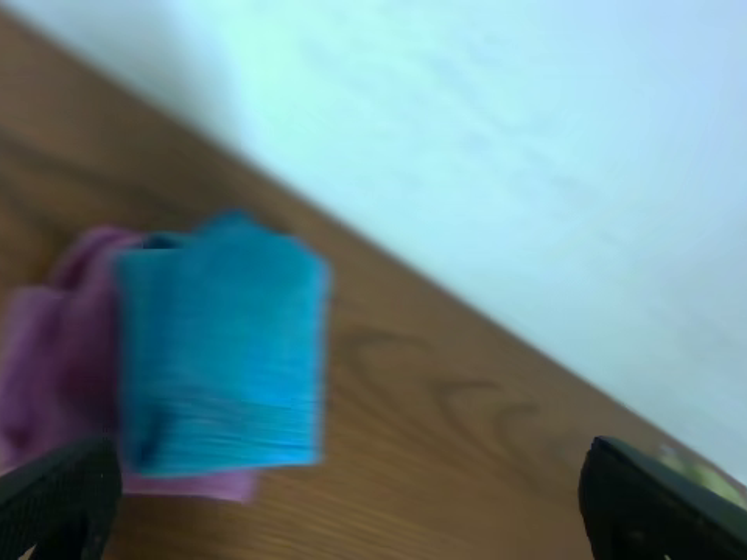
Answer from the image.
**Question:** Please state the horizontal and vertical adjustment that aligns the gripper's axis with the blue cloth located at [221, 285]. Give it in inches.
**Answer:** 2.5 to the left, 1.7 down

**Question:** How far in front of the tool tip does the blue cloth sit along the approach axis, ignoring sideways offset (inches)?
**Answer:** 6.4

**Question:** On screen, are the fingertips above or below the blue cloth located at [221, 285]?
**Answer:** below

